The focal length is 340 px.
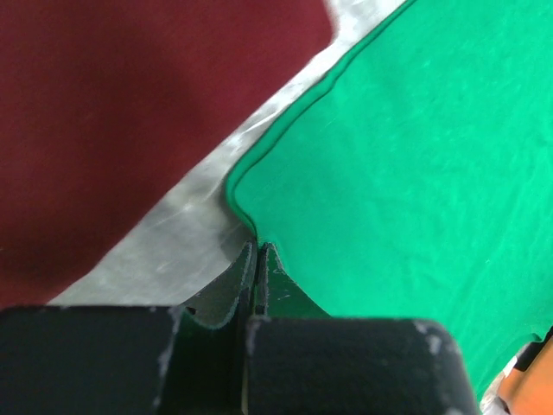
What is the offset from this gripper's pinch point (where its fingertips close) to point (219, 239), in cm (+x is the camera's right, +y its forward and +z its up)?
(-2.2, 2.5, 0.3)

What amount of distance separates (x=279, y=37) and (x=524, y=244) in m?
0.40

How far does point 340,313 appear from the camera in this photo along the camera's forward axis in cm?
25.8

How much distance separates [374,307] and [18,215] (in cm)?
24.9

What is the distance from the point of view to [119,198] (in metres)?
0.14

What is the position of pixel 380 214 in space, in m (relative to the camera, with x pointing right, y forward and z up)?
(0.073, 0.235, -0.004)

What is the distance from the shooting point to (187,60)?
0.13m

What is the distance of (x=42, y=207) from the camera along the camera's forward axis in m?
0.12

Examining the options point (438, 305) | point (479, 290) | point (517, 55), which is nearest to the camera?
point (517, 55)

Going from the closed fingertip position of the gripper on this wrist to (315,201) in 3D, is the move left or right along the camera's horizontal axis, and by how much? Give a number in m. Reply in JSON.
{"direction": "right", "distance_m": 0.030}

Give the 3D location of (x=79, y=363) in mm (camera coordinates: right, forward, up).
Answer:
(-18, 30, -14)

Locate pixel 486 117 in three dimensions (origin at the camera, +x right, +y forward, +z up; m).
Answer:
(0.160, 0.253, 0.070)

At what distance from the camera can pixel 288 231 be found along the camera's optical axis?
198mm

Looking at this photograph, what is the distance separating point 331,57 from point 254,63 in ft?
0.15

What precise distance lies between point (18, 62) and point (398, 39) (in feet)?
0.57

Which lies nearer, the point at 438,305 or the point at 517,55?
the point at 517,55

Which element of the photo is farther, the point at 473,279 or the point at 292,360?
the point at 473,279

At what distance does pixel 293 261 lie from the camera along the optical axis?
0.21 metres

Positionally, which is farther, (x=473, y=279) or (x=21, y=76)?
(x=473, y=279)

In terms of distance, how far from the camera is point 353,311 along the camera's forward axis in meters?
0.27

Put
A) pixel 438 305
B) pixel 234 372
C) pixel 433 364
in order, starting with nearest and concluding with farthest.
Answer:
pixel 433 364 → pixel 234 372 → pixel 438 305

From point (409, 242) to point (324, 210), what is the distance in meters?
0.10

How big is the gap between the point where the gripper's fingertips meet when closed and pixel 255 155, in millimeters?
48

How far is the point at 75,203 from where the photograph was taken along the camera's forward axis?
0.424 ft

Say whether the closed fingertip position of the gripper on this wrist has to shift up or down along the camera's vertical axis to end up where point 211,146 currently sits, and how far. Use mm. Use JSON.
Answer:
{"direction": "up", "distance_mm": 46}

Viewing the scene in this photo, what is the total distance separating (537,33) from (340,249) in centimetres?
21.9

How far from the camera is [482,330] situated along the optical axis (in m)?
0.43
